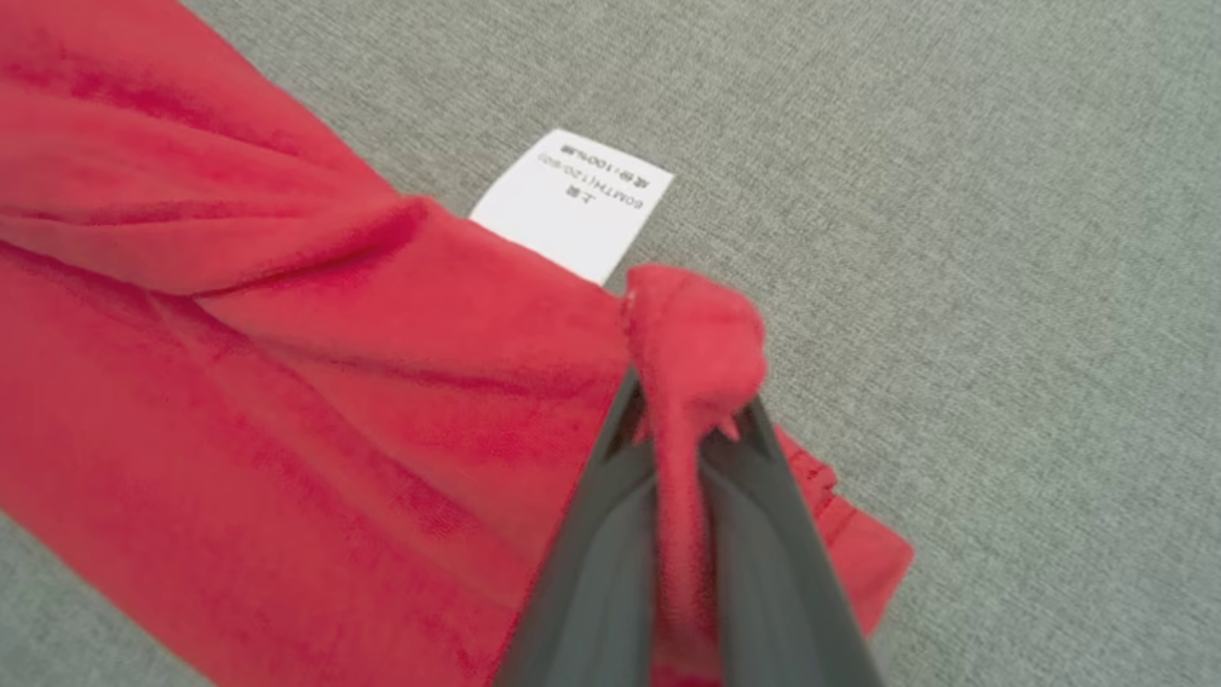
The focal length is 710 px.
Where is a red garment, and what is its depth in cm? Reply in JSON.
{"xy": [257, 379], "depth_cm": 15.4}
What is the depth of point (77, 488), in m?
0.148
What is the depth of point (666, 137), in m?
0.184
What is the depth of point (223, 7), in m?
0.188
